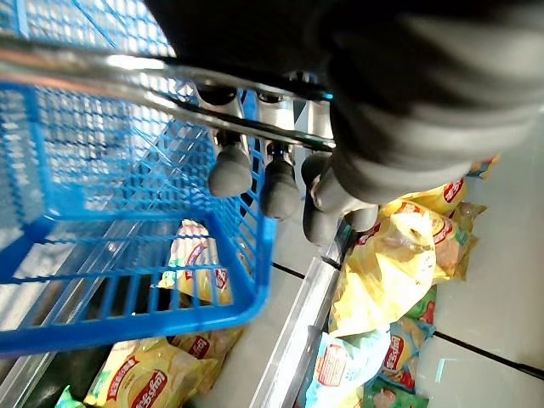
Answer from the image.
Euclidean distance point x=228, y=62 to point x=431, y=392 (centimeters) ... 62.7
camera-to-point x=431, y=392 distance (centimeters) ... 49.2
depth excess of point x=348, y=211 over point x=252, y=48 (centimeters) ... 3.8
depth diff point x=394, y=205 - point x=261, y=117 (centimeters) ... 32.6
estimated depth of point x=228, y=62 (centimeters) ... 8.0
